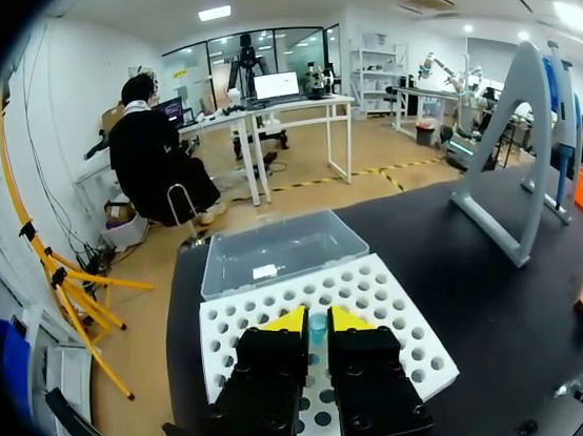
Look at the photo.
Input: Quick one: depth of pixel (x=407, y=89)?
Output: It's roughly 2.57 metres from the lens.
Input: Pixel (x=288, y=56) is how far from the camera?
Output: 4.44 metres or so.
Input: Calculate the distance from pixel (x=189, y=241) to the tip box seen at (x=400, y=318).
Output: Just about 1.61 metres.
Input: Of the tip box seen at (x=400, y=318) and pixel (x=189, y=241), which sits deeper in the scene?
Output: Pixel (x=189, y=241) sits farther back.
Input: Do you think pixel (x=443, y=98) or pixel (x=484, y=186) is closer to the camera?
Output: That's pixel (x=484, y=186).
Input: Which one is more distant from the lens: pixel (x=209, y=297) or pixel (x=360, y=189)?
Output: It would be pixel (x=360, y=189).
